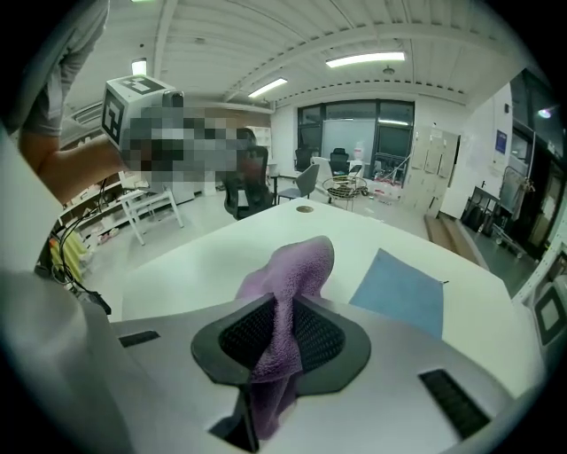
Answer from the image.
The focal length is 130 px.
distant one of the spot at (251, 186), the spot at (386, 184)	The spot at (386, 184).
distant one of the spot at (318, 155), the spot at (369, 168)	The spot at (318, 155).
distant one of the spot at (291, 284), the spot at (389, 268)	The spot at (389, 268).
estimated 3D distance, the spot at (318, 155) to the spot at (318, 208)	4.42m.
the spot at (251, 186) to the spot at (369, 168) straight line	3.55m.
